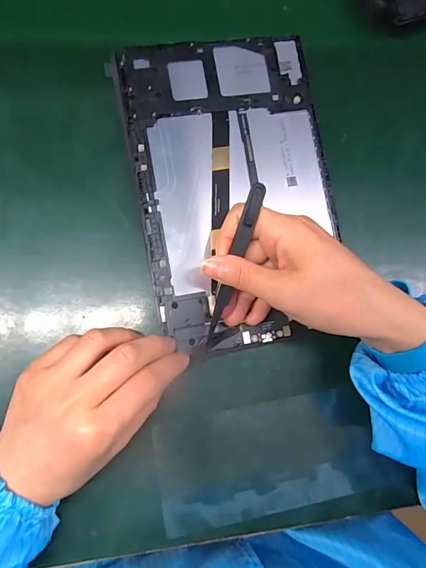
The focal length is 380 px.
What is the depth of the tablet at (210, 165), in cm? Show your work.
Edges: (136, 46), (194, 348)
Real span across the line of sight ~ 24.0 cm
Apparent span = sqrt((194 - 136)**2 + (348 - 46)**2) = 308 px
Depth = focal length * real span / apparent span = 380 * 24.0 / 308 = 29.6 cm
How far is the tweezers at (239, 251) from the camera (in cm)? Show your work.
Edges: (254, 183), (218, 343)
Real span across the line of sight ~ 11.1 cm
Apparent span = sqrt((254 - 218)**2 + (343 - 183)**2) = 164 px
Depth = focal length * real span / apparent span = 380 * 11.1 / 164 = 25.7 cm
